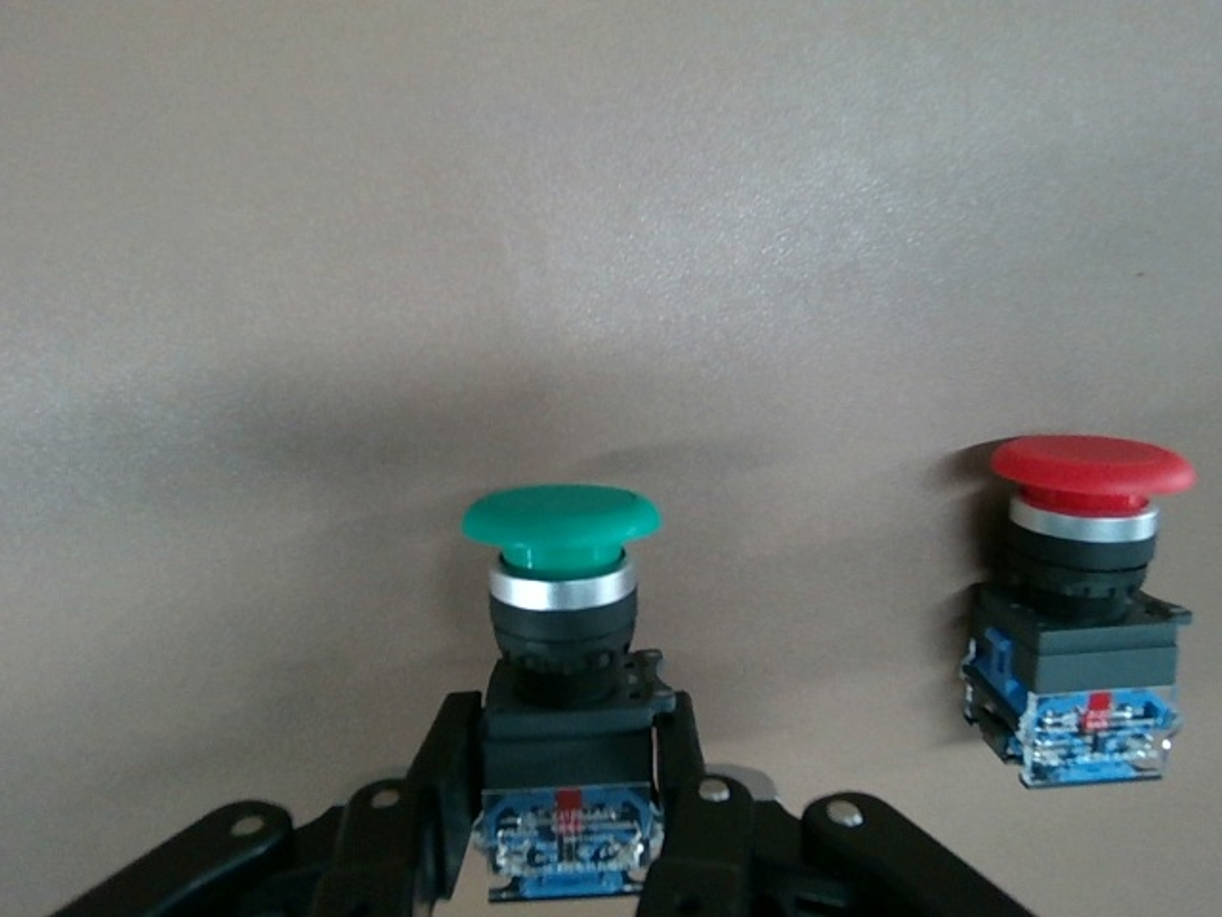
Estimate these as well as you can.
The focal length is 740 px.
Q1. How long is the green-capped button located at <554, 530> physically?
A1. 0.036 metres

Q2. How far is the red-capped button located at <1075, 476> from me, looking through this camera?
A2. 0.158 metres

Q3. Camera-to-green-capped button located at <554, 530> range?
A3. 0.137 metres

